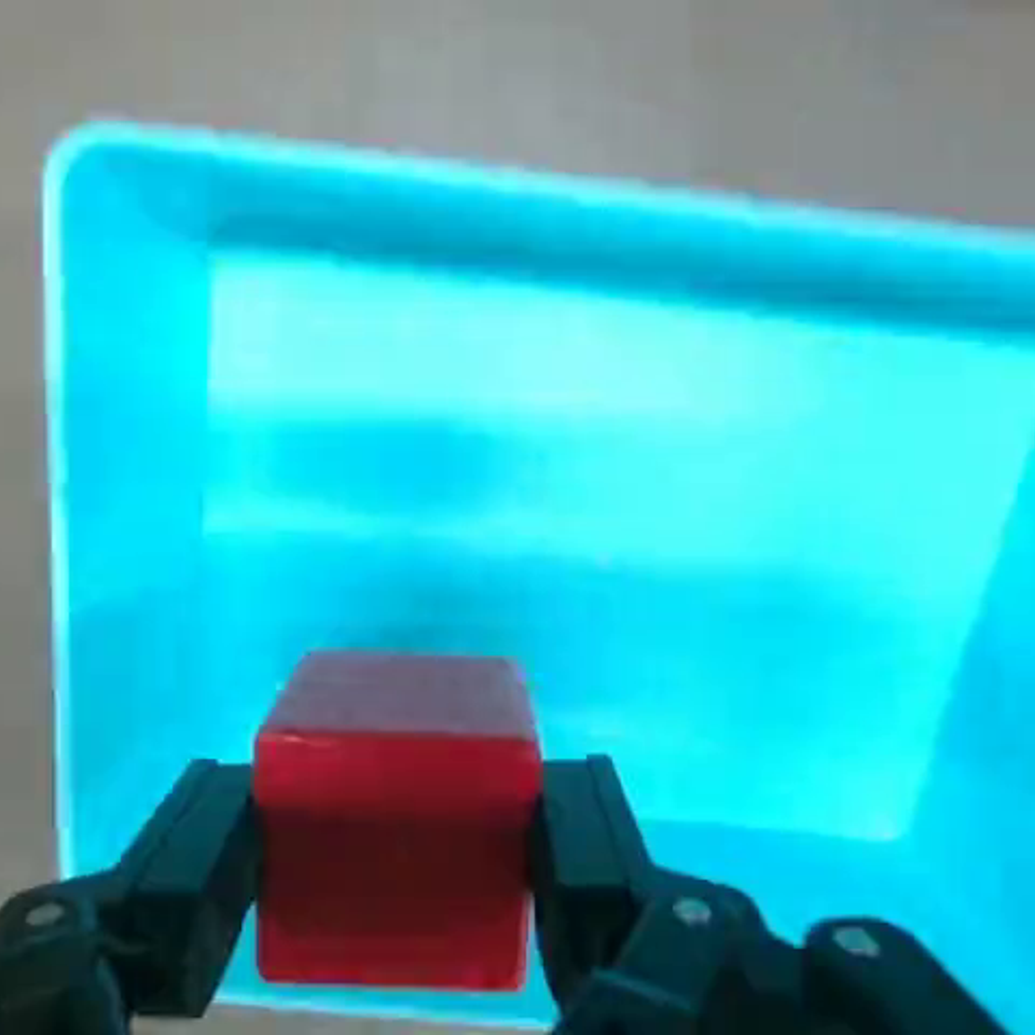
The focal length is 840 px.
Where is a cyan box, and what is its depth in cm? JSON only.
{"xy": [126, 430], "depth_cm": 23.7}
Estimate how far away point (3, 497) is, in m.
0.308
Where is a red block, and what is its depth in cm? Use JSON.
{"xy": [397, 813], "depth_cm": 12.5}
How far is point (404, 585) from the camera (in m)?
0.318
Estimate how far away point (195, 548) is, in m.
0.306
